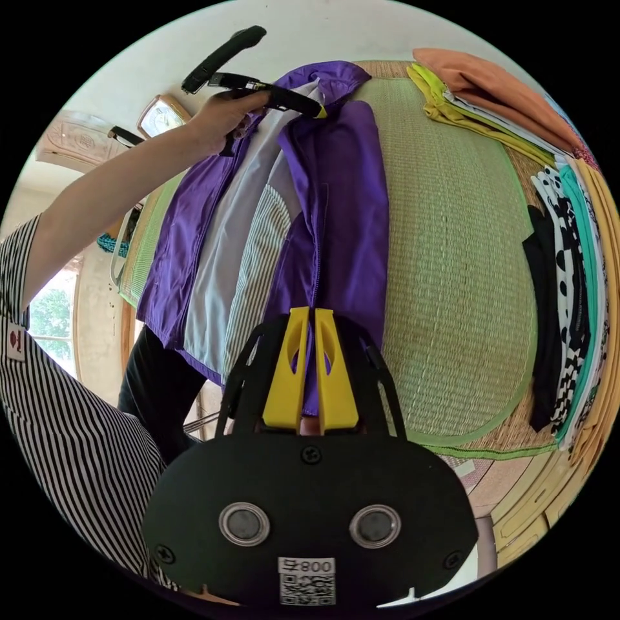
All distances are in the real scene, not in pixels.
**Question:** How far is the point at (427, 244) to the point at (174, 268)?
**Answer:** 45.7 cm

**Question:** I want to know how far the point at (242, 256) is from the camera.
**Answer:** 24.2 cm

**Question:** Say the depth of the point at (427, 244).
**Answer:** 16.3 cm

